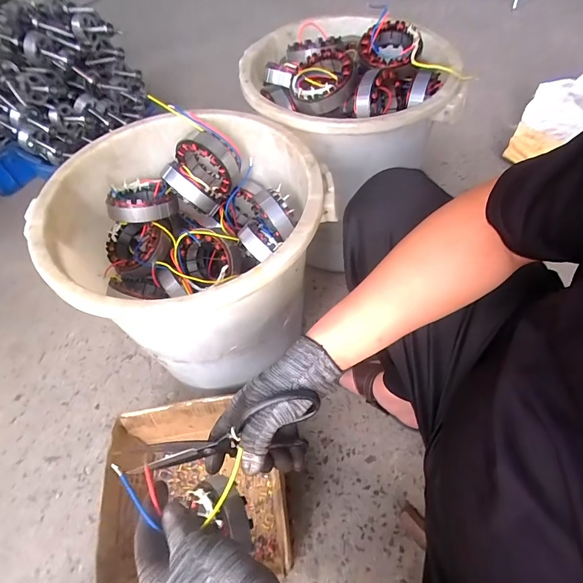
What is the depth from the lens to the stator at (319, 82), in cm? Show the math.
Opposite edges: (290, 82), (355, 82)
Physical size parallel to the image plane ≈ 11.5 cm
Size in the image = 355 - 290 = 65 px
Focal length ≈ 370 px
Distance from the camera = focal length * physical size / size in the image = 370 * 11.5 / 65 = 65.5 cm
